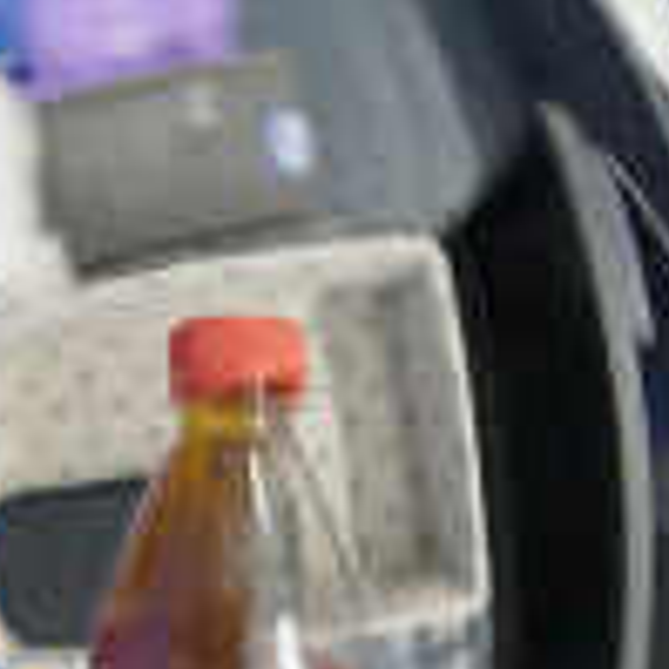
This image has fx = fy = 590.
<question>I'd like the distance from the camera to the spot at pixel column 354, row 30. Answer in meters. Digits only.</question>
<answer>0.694</answer>
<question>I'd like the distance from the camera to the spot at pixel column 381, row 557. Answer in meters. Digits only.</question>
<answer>0.422</answer>
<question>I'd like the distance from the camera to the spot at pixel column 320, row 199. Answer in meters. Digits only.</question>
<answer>0.646</answer>
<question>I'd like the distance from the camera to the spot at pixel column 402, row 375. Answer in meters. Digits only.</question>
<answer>0.442</answer>
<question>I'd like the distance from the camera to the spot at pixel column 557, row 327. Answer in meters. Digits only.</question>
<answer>0.426</answer>
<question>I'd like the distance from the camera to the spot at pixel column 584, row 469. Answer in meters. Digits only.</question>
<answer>0.399</answer>
